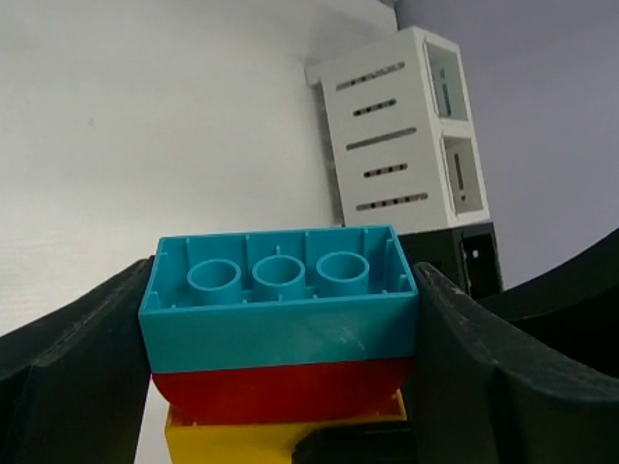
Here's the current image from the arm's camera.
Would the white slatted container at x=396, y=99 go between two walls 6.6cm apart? No.
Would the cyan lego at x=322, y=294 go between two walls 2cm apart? No.
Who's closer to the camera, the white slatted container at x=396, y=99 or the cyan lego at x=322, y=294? cyan lego
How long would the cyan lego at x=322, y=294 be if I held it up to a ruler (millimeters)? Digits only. 62
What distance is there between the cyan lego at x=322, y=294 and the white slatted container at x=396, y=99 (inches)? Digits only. 16.2
